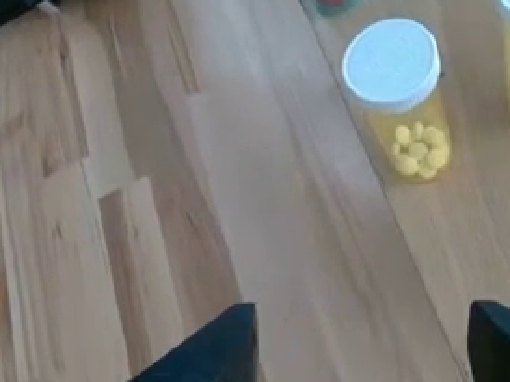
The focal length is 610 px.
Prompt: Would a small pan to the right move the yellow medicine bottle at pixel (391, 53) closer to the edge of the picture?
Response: No

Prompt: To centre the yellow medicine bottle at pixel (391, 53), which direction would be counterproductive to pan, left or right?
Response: Left

